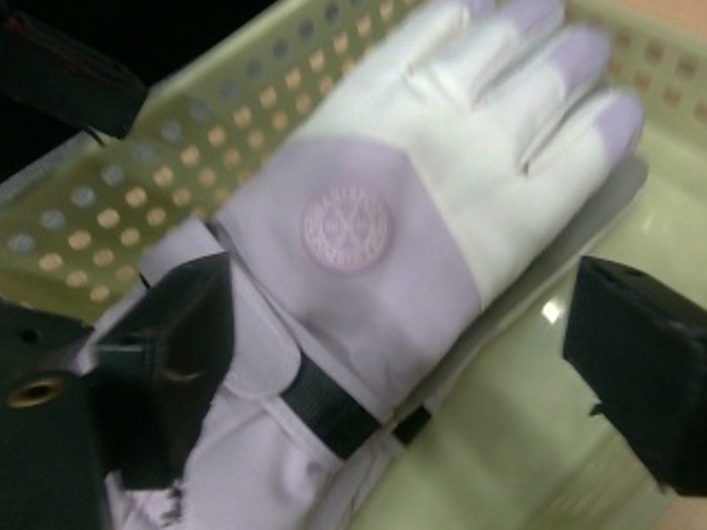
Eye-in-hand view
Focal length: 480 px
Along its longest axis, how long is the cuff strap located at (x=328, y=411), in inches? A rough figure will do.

1

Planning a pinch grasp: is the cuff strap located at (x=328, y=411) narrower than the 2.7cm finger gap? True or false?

True.

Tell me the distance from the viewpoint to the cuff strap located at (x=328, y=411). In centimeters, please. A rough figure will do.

14

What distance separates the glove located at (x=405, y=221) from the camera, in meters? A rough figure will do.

0.16

